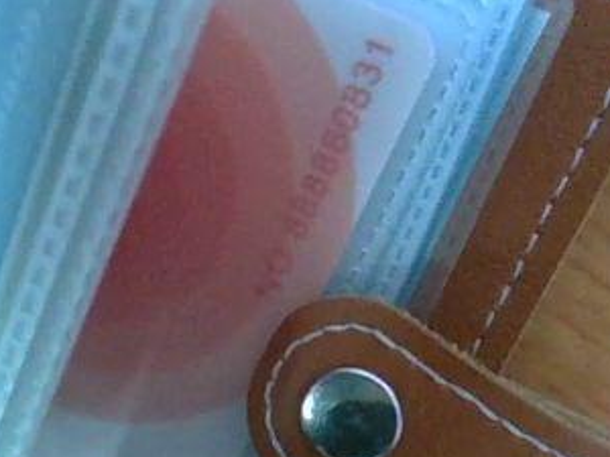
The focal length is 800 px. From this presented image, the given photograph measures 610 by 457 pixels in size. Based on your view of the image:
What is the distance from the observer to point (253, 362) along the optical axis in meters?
0.081

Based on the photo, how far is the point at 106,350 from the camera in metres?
0.082

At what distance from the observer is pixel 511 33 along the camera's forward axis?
0.246 ft

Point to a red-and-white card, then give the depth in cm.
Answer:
(228,218), 7.8 cm

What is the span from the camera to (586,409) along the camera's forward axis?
0.085 m

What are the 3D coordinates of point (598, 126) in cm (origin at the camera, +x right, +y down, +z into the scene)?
(2.7, -0.9, 7.6)

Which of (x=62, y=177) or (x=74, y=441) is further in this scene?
(x=74, y=441)

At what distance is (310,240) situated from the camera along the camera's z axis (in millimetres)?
78

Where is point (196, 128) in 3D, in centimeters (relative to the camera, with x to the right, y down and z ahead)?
(-1.1, -0.9, 7.7)

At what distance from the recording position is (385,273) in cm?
7.9

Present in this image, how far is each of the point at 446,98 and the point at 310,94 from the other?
13mm

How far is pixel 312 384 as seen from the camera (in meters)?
0.073

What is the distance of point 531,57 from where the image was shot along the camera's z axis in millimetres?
76

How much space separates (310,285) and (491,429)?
0.072 ft

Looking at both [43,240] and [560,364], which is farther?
[560,364]

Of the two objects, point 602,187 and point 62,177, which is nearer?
point 62,177

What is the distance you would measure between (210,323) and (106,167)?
0.035 meters
